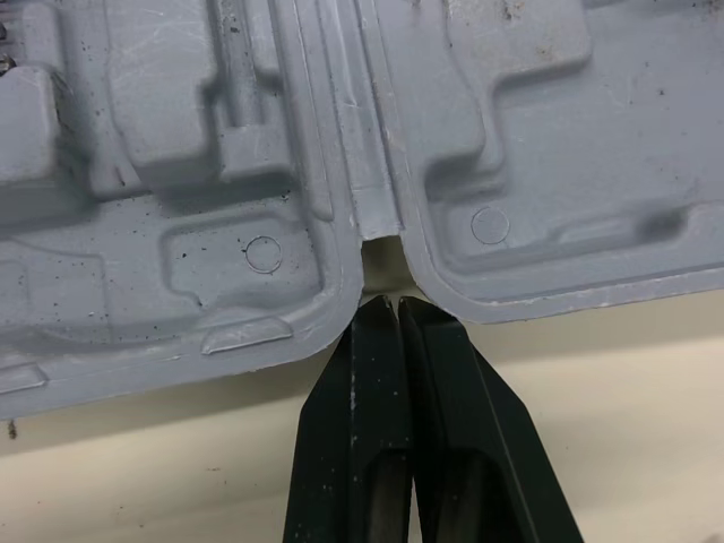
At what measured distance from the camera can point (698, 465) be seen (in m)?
0.108

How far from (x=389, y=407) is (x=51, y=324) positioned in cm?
7.5

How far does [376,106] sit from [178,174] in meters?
0.041

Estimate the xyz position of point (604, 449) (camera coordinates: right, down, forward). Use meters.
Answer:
(0.059, 0.042, 0.106)

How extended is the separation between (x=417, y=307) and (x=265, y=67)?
5.7 centimetres

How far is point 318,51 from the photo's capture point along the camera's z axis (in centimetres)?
8.7

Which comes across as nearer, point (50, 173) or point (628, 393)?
point (50, 173)

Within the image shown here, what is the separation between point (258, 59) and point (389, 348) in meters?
0.063

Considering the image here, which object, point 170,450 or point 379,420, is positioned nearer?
point 379,420

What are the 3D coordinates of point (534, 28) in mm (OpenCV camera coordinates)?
(37, -52, 92)

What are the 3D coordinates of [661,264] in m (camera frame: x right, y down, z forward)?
(0.056, -0.002, 0.082)

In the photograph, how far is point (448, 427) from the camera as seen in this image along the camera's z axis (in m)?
0.060

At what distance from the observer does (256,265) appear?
9.6 centimetres

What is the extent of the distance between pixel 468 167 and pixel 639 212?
4.0 centimetres

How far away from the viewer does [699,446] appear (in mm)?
109

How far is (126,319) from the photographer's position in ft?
0.308

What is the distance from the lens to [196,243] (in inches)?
3.83

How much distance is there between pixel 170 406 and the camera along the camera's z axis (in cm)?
10.2

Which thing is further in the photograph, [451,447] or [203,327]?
[203,327]

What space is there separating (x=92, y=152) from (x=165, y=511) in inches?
3.16

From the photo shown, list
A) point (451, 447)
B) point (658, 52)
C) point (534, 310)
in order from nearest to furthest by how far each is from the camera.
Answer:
point (451, 447), point (534, 310), point (658, 52)

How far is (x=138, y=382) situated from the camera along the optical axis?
3.12 inches

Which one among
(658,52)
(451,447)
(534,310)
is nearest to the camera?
(451,447)
